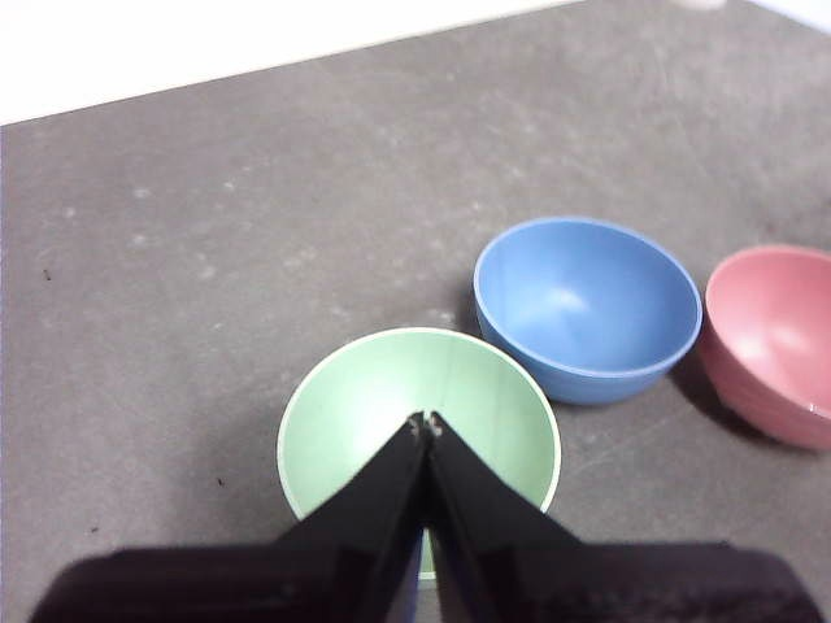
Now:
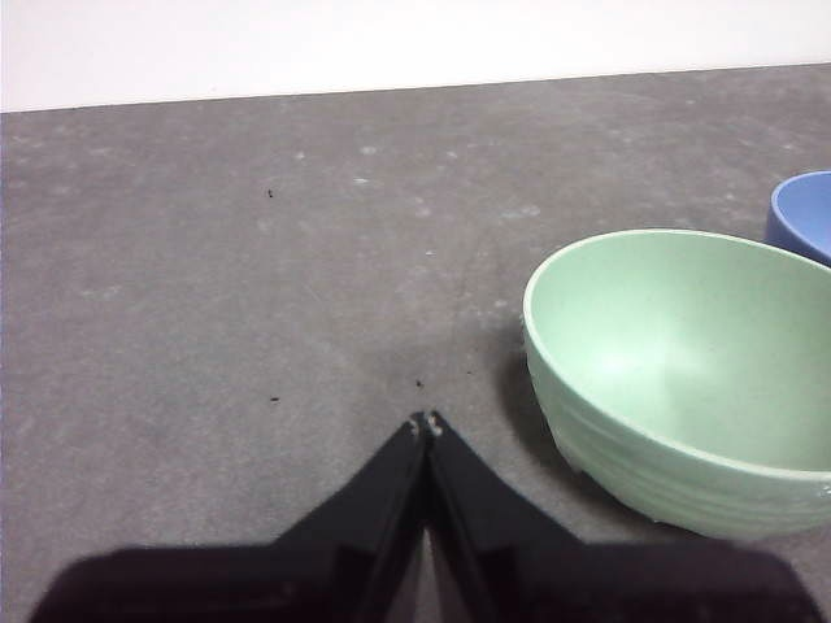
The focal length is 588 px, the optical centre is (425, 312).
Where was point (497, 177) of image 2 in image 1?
[275, 212]
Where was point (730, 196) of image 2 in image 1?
[476, 205]
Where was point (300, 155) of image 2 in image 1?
[70, 211]
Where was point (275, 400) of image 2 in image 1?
[98, 530]
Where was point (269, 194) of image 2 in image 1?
[46, 275]
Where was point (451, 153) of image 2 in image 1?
[227, 184]
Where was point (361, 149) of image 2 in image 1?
[135, 192]
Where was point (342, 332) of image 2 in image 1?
[146, 441]
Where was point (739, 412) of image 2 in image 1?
hidden
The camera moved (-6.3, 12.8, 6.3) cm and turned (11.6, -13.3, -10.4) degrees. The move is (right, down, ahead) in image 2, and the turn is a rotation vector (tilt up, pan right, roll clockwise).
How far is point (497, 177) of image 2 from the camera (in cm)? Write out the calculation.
In image 1: (275, 212)
Lens distortion: small
With the camera's turn undone = (275, 212) rotated by (-11.6, 13.3, 10.4) degrees = (424, 321)
Shift in y = 321 - 177 = 144 px
Pixels from centre = 321 - 312 = 9 px
Depth = (focal length * move down - pixels from centre * move ahead) / shift = (588 * 12.8 - 9 * 6.3) / 144 = (7526.4 - 56.7) / 144 = 7469.7 / 144 = 51.9 cm
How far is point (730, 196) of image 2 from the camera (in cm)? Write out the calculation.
In image 1: (476, 205)
Lens distortion: small
With the camera's turn undone = (476, 205) rotated by (-11.6, 13.3, 10.4) degrees = (625, 347)
Shift in y = 347 - 196 = 151 px
Pixels from centre = 347 - 312 = 35 px
Depth = (focal length * move down - pixels from centre * move ahead) / shift = (588 * 12.8 - 35 * 6.3) / 151 = (7526.4 - 220.5) / 151 = 7305.9 / 151 = 48.4 cm
